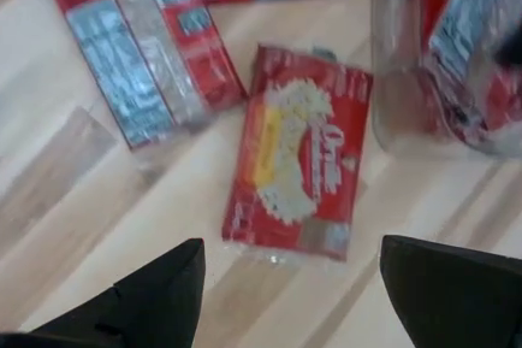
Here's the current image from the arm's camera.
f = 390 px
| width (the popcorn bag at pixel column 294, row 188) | 0.104 metres. |
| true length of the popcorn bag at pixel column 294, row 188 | 0.170 metres. |
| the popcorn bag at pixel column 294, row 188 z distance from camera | 0.330 metres. |
